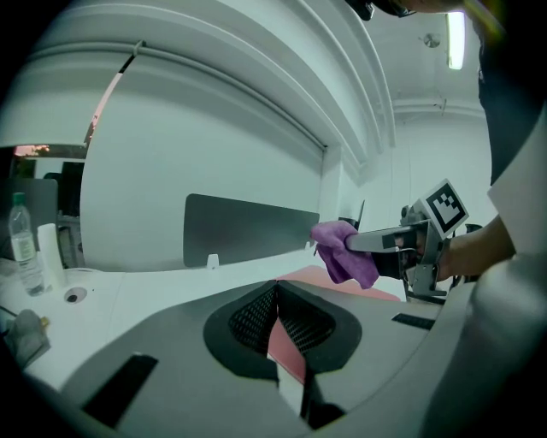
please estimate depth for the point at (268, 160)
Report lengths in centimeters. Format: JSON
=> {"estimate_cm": 83.7}
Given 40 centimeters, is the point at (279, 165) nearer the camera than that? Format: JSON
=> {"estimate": false}
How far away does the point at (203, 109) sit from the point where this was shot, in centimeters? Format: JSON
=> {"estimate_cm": 49.7}
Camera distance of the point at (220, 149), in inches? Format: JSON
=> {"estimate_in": 24.0}
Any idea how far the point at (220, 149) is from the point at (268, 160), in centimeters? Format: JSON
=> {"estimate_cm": 33.9}
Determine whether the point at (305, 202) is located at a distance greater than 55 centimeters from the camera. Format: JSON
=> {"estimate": true}
